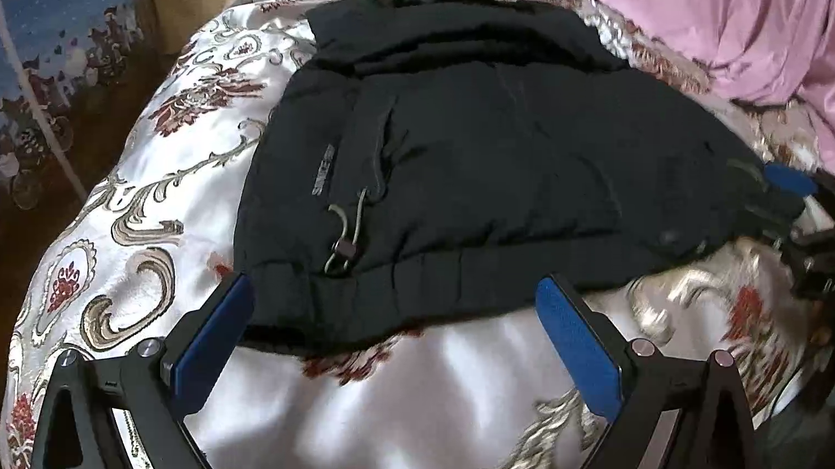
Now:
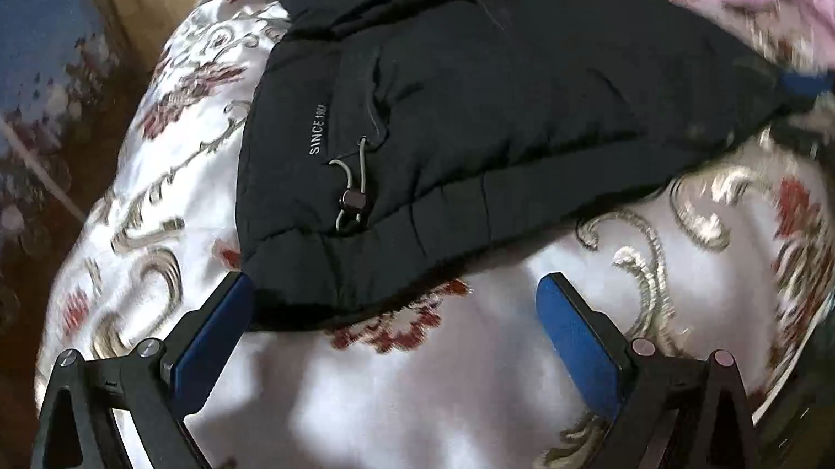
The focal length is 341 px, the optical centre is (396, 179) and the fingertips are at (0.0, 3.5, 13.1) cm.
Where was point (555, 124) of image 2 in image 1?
[538, 213]
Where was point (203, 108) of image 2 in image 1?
[218, 119]
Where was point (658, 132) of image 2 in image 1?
[633, 233]
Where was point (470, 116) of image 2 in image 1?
[464, 192]
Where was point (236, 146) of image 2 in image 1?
[245, 166]
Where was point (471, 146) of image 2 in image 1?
[457, 223]
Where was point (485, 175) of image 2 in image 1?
[464, 251]
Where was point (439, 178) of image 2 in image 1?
[423, 246]
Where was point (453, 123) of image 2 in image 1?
[447, 197]
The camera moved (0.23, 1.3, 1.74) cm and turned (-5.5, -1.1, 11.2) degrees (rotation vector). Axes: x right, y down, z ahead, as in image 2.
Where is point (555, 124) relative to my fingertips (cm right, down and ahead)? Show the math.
Same point in image 1: (538, 213)
Lens distortion: too large to triangulate
Depth ≈ 14.6 cm
Right of the camera ≈ 7.4 cm
Down from the camera ≈ -2.6 cm
From the fingertips = (right, down, depth) - fingertips = (7.4, -2.6, 14.6) - (0.0, 3.5, 13.1) = (7.4, -6.1, 1.5) cm
Would the fingertips close on that exact spot? no
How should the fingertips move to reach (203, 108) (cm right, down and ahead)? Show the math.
Same point in image 1: (218, 119)
Lens distortion: too large to triangulate
Depth ≈ 28.1 cm
Right of the camera ≈ -18.3 cm
Down from the camera ≈ -6.7 cm
From the fingertips = (right, down, depth) - fingertips = (-18.3, -6.7, 28.1) - (0.0, 3.5, 13.1) = (-18.3, -10.2, 15.0) cm
Would the fingertips close on that exact spot? no
